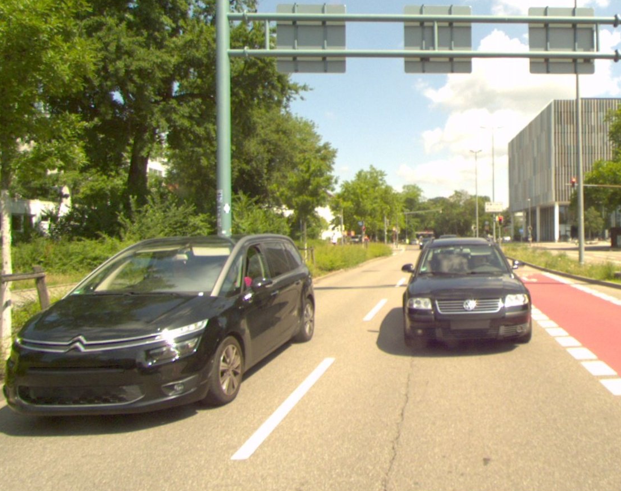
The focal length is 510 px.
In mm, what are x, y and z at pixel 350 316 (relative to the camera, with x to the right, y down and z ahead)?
(927, 1479, 10780)

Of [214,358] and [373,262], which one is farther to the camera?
[373,262]

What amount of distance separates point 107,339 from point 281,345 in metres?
2.35

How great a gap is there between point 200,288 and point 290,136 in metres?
31.6

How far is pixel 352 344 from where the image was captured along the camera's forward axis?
807cm

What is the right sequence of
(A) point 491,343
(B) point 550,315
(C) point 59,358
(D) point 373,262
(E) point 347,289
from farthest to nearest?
(D) point 373,262, (E) point 347,289, (B) point 550,315, (A) point 491,343, (C) point 59,358

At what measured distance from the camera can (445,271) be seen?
9.20 metres

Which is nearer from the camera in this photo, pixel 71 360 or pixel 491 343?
pixel 71 360

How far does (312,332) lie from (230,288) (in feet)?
6.53

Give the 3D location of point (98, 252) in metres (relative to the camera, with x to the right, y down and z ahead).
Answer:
(-6.86, 0.23, 20.03)

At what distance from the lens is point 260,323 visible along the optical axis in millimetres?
6195

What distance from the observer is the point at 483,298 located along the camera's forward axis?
590 cm

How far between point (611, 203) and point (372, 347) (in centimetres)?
4834

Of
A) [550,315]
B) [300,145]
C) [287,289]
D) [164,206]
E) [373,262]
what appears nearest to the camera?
[287,289]

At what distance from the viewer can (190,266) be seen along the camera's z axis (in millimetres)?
6217

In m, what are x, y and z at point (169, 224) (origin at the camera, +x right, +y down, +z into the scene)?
(-5.74, -0.92, 24.82)

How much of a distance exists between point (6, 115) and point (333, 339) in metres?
5.12

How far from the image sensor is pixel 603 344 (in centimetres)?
652

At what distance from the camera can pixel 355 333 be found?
9034 millimetres

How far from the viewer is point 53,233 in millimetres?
34013

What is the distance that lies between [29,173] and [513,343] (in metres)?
6.30

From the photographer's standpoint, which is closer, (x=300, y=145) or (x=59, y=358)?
(x=59, y=358)

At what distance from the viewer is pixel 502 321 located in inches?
232
